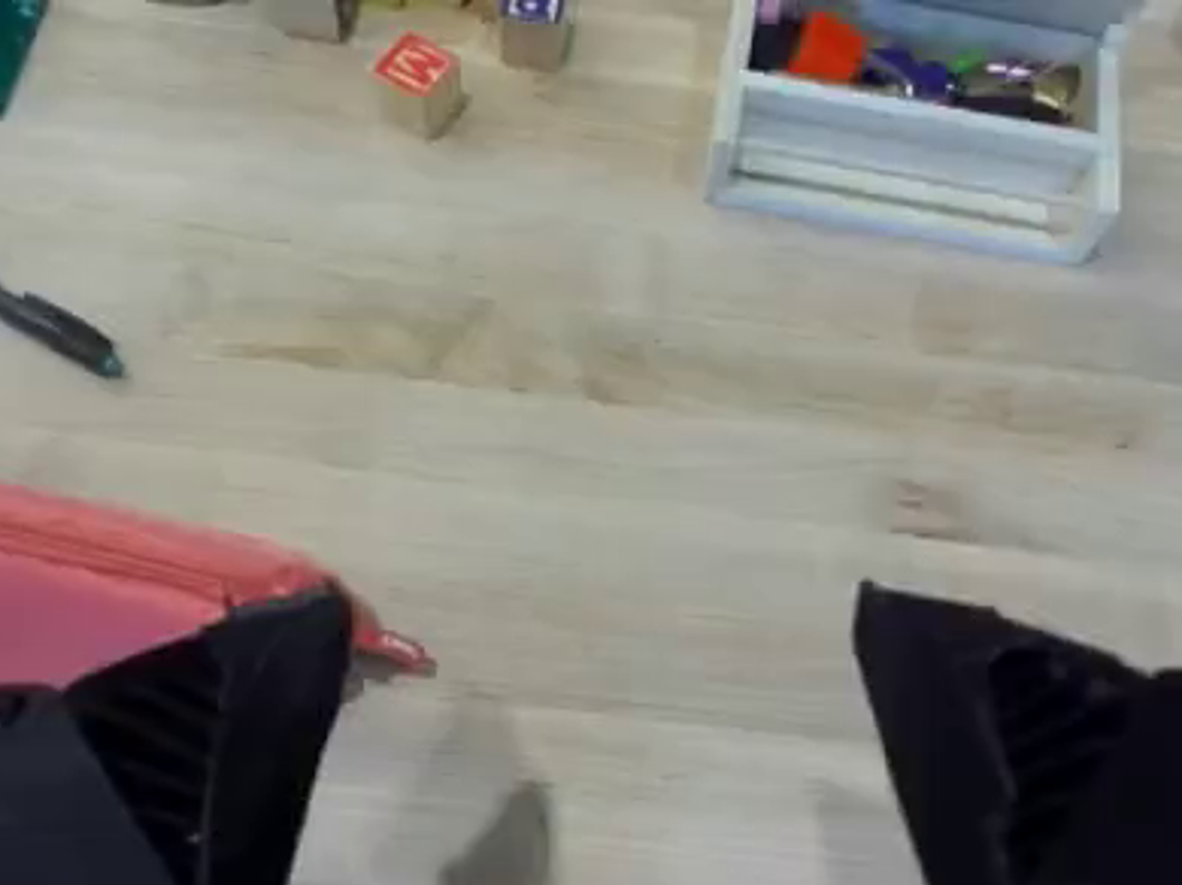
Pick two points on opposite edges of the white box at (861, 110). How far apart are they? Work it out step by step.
True size ≈ 18.3 cm
Opposite edges: (720, 98), (1119, 133)
Apparent size = √((1119 − 720)² + (133 − 98)²) = 401 px
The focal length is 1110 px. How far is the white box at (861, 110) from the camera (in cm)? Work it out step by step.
Distance from the camera = focal length × true size / apparent size = 1110 × 18.3 / 401 = 50.7 cm
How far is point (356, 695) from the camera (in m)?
0.431
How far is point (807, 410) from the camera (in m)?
0.490
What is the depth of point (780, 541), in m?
0.466
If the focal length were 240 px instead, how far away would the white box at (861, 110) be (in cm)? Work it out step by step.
Distance from the camera = focal length × true size / apparent size = 240 × 18.3 / 401 = 11.0 cm
